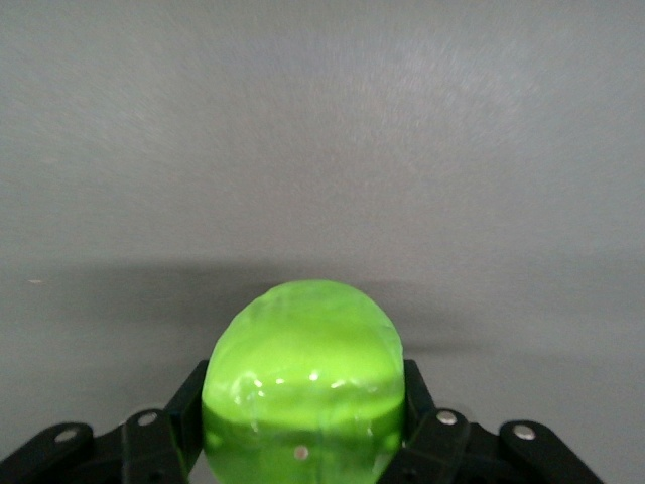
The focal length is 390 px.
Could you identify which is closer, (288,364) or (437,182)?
(288,364)

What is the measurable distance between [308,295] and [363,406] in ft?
0.128

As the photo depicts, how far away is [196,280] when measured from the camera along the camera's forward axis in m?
0.201

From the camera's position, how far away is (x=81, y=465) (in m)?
0.101

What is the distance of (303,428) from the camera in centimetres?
10.5

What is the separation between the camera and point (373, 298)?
202 millimetres

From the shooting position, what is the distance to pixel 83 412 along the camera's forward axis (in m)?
0.210

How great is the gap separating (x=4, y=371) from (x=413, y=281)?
22.2cm

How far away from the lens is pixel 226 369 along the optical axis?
11.4 cm

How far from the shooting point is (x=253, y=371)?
0.109 meters

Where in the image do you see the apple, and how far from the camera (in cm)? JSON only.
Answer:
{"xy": [302, 363], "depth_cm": 10.8}

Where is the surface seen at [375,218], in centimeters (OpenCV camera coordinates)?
(2.5, -1.3, 19.7)

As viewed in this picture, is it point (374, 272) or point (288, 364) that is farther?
point (374, 272)

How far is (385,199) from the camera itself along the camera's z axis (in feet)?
0.643

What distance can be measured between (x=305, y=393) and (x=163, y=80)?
16.4 centimetres

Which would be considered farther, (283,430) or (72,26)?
(72,26)

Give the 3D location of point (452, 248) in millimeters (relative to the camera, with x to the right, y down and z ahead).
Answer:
(65, 3, 199)

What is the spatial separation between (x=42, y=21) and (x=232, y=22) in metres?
0.091
